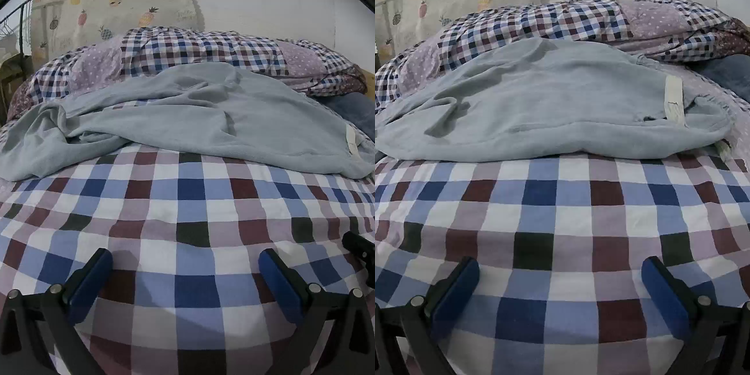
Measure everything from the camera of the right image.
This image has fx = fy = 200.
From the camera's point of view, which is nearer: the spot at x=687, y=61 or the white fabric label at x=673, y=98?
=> The white fabric label at x=673, y=98 is nearer the lens.
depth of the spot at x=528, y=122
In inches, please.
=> Roughly 7.7 in.
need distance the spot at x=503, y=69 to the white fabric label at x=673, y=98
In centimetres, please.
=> roughly 31.3 cm
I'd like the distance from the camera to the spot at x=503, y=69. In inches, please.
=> 13.2 in from the camera.
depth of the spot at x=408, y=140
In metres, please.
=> Depth: 0.220 m.
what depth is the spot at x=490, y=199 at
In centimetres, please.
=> Its depth is about 14.4 cm.
